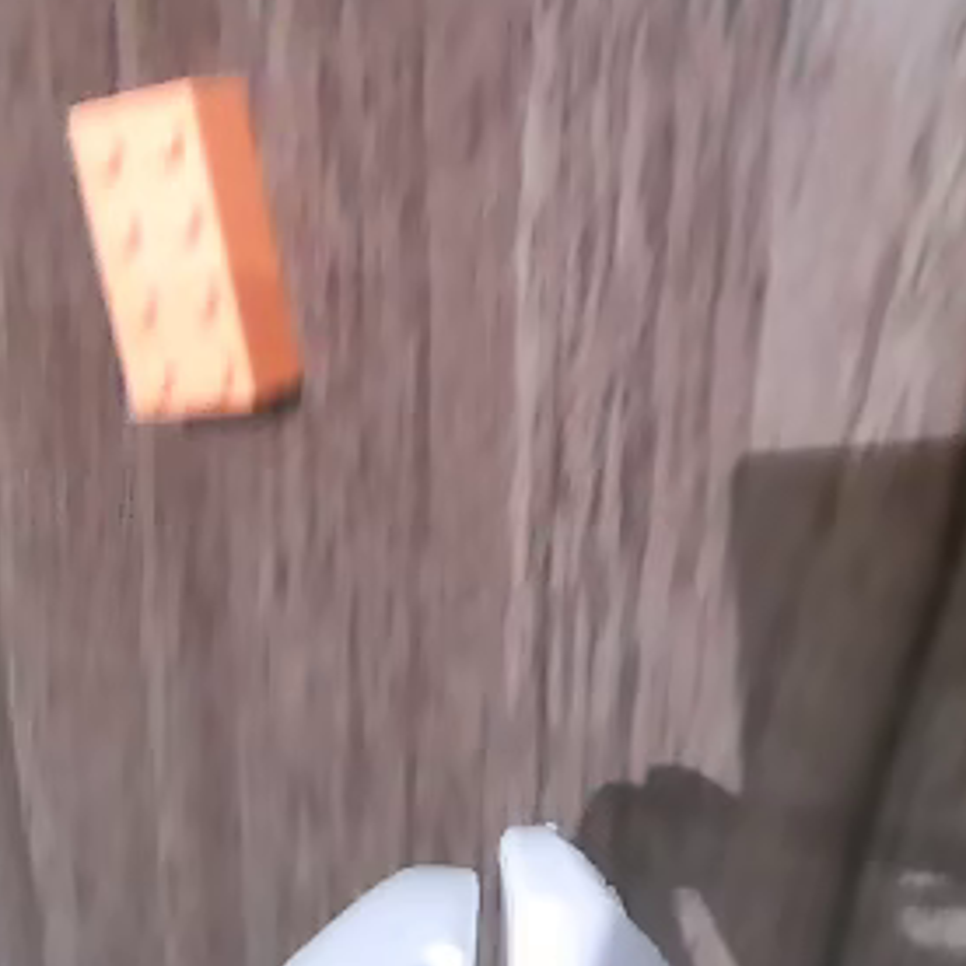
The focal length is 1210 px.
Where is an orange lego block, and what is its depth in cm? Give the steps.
Pixel: (159, 155)
Edges: (152, 89), (216, 411)
Size in pixels = √((216 − 152)² + (411 − 89)²) = 328 px
Physical size ≈ 3.6 cm
Depth = focal length × physical size / size in pixels = 1210 × 3.6 / 328 = 13.3 cm
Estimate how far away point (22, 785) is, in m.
0.182
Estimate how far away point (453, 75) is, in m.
0.124
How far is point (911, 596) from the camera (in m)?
0.116
